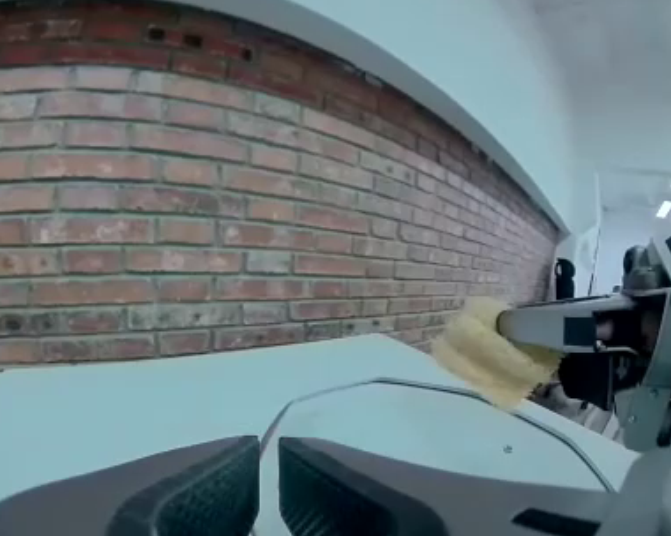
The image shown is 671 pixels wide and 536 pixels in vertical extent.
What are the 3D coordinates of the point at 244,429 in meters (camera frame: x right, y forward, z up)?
(-0.096, 0.253, -0.182)

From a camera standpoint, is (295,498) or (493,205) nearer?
(295,498)

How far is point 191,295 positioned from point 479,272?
48.55 inches

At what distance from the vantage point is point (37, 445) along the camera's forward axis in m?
0.119

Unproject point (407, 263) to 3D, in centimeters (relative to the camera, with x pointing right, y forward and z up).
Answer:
(23.1, 88.3, 1.6)

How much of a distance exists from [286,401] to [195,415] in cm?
12.4

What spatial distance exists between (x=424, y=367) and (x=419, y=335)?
0.514 m

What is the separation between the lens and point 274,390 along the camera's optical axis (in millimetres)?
348

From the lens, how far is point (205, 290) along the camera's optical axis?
49.6 cm

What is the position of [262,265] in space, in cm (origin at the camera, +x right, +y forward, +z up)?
(-15.9, 57.0, 0.8)

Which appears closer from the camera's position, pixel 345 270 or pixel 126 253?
pixel 126 253

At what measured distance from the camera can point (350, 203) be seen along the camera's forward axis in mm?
706

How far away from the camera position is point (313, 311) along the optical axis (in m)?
0.675

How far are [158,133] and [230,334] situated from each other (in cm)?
43.9

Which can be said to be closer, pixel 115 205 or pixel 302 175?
pixel 115 205

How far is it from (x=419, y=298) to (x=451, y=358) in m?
0.766

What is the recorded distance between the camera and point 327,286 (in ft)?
2.273

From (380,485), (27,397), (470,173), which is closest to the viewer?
(380,485)

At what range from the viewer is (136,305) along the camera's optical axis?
0.410 metres

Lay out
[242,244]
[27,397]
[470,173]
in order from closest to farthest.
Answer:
[27,397] → [242,244] → [470,173]

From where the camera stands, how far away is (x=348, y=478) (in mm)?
67

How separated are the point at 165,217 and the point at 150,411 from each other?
1.152 feet

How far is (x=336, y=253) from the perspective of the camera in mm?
695
